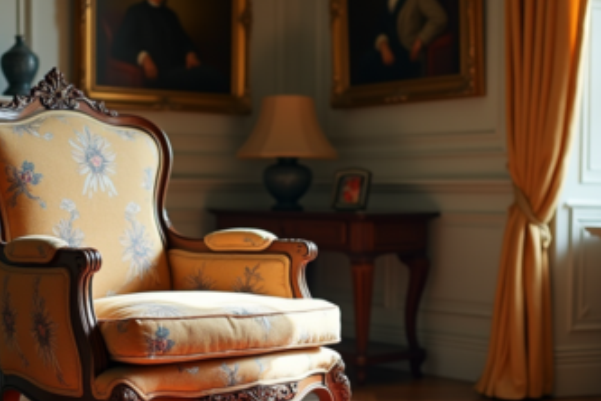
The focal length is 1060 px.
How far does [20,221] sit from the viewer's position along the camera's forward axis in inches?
120

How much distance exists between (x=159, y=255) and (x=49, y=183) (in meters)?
0.43

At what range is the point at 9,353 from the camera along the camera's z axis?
9.69ft

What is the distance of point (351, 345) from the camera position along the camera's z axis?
16.4 feet

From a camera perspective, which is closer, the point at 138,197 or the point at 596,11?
the point at 138,197

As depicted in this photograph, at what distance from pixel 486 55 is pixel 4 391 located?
258 cm

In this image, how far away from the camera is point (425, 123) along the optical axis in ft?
16.0

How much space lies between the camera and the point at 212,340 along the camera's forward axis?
8.74 ft

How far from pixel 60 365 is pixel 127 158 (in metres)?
0.87

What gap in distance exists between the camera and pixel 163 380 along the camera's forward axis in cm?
262

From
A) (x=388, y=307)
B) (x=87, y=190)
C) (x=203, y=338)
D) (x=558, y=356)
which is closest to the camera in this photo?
(x=203, y=338)

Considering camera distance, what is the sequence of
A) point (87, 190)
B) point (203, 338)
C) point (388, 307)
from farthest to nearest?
point (388, 307) > point (87, 190) > point (203, 338)

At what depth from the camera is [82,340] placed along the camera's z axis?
2.60 m

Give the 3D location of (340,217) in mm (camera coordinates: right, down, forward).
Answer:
(169, 73, 4513)

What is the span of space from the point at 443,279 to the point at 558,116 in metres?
0.99

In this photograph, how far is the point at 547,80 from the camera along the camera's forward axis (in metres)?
4.18

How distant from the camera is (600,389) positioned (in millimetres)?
4319

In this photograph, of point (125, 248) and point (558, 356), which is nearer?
point (125, 248)

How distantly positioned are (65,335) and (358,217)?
1975 mm

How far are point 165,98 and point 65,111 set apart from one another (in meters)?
1.77

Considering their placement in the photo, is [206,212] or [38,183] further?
[206,212]

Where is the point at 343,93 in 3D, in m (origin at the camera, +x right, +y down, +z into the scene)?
(0.21, -0.53, 5.23)

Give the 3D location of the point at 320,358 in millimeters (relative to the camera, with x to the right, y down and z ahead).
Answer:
(55, 440, 2954)
